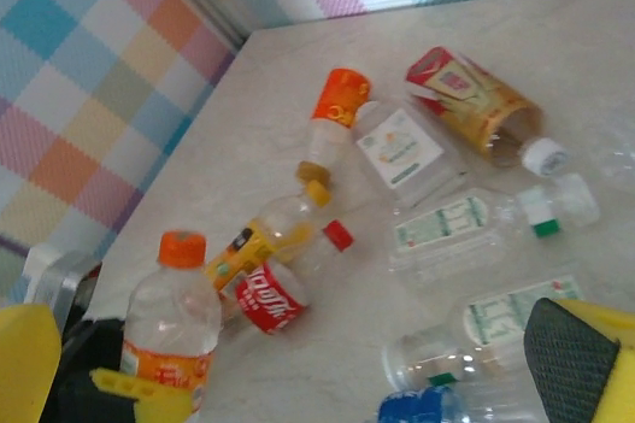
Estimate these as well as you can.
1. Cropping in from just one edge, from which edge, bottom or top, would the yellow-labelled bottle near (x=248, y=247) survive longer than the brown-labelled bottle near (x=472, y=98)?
Top
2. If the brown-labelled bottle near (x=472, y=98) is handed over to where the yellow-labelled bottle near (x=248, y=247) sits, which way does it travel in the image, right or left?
Left
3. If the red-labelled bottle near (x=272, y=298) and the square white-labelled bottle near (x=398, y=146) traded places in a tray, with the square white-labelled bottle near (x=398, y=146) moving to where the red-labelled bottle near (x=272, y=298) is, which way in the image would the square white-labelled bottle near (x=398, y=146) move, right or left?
Left
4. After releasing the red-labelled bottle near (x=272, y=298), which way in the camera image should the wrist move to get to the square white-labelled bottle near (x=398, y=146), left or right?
Right
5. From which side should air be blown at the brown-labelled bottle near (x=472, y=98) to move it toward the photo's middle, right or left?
Right
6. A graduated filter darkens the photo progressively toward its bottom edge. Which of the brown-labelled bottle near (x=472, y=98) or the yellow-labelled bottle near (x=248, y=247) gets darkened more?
The yellow-labelled bottle
